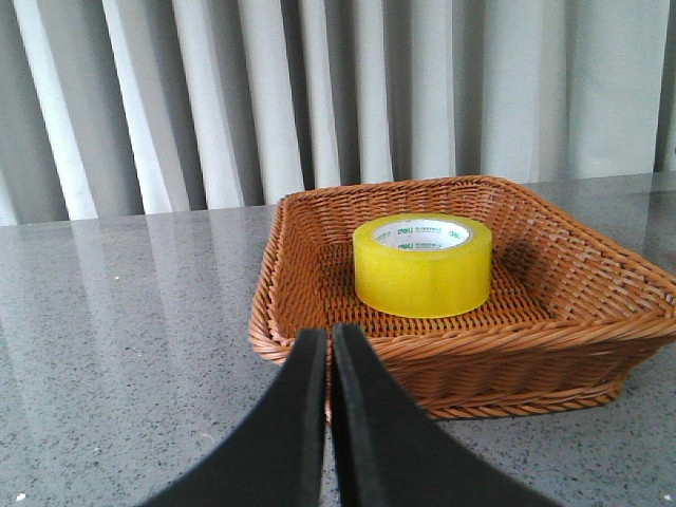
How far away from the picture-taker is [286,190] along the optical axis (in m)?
0.789

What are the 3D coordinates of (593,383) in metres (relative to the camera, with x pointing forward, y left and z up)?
(0.297, -0.145, -0.087)

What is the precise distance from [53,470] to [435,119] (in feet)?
2.043

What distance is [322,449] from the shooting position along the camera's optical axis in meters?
0.091

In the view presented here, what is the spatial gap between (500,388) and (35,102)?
76.2cm

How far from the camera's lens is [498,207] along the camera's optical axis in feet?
1.731

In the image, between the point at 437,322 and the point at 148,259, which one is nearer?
the point at 437,322

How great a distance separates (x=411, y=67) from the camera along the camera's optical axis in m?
0.735

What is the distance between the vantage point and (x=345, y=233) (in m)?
0.564

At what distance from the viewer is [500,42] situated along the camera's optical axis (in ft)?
2.363

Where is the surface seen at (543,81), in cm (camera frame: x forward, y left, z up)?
(73.0, -28.7, 20.8)

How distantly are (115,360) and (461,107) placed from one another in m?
0.582

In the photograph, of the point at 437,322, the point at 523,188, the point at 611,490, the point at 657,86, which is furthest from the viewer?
the point at 657,86

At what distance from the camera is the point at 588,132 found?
2.533 feet

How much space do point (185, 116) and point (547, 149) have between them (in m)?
0.543

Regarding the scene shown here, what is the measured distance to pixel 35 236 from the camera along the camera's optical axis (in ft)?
2.368

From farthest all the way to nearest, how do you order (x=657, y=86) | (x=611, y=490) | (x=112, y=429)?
(x=657, y=86), (x=112, y=429), (x=611, y=490)

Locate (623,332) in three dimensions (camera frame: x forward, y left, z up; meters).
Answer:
(0.262, -0.143, -0.051)

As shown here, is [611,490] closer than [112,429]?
Yes

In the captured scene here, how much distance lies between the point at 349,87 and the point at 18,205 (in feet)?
1.739

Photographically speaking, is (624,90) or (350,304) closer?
(350,304)

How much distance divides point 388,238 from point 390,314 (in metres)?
0.071

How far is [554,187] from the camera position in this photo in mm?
756
